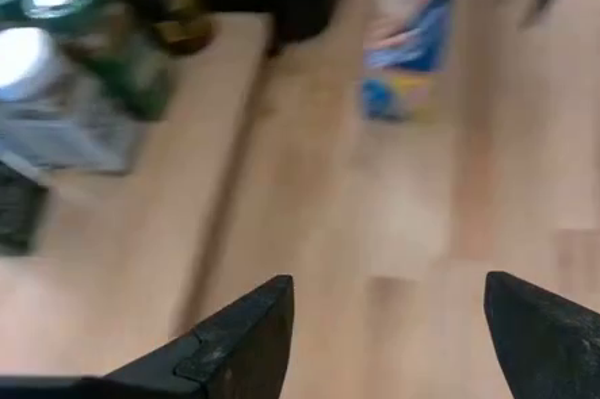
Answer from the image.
1. What's the left-right separation from the fingertips to the green-lidded jar at (90, 20)? Tell me briefly.
About 168 millimetres to the left, I think.
2. On which side, left or right, of the fingers is the white-lidded jar at (68, 123)? Answer in a sentence.
I'd say left.
3. What distance is the green-lidded jar at (90, 20) from the camera at? Answer in a sentence.
That's 268 millimetres.
4. fingertips to the white-lidded jar at (68, 123), forward component along the tool axis only? Answer in a sentence.
The white-lidded jar at (68, 123) is 178 millimetres ahead.
